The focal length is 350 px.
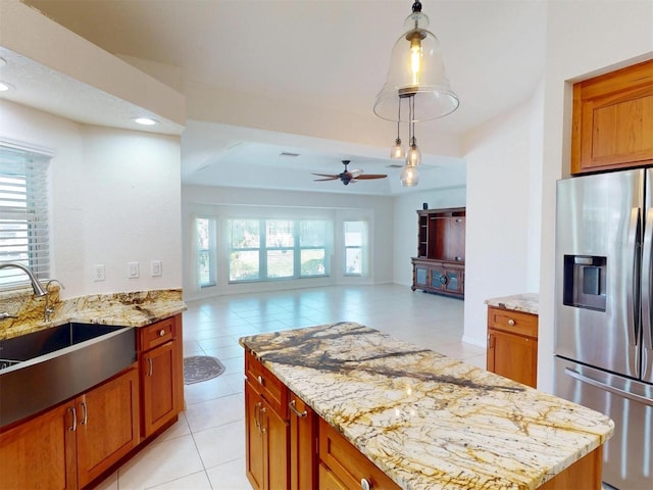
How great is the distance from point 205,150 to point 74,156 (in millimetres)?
1787

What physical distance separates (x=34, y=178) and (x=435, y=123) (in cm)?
389

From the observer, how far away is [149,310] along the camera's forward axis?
100 inches

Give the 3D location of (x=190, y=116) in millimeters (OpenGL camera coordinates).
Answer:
(-1150, 1081, -2922)

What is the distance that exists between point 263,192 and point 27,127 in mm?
5802

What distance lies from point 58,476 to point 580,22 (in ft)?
12.4

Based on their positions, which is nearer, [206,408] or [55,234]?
[55,234]

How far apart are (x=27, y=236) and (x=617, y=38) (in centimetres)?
381

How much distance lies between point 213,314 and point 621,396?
18.4 feet

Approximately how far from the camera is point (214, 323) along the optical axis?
5613 mm

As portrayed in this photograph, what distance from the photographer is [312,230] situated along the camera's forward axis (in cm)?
955

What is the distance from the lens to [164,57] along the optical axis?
2.65 m

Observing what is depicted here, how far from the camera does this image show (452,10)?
2.41m

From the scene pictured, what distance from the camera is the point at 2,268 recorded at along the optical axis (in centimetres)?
202

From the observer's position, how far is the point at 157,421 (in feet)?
7.98

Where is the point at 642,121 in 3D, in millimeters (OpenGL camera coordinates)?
(1677, 653, -1838)

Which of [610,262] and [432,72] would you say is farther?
[610,262]

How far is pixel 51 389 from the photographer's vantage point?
1718 mm

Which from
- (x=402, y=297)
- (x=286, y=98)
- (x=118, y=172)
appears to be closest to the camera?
(x=118, y=172)

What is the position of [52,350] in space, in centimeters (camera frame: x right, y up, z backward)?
(-177, -68, -224)

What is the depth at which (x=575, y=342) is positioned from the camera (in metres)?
2.07

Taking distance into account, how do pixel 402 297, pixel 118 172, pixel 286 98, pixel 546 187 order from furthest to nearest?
pixel 402 297, pixel 286 98, pixel 118 172, pixel 546 187

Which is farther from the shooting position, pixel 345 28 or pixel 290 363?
pixel 345 28
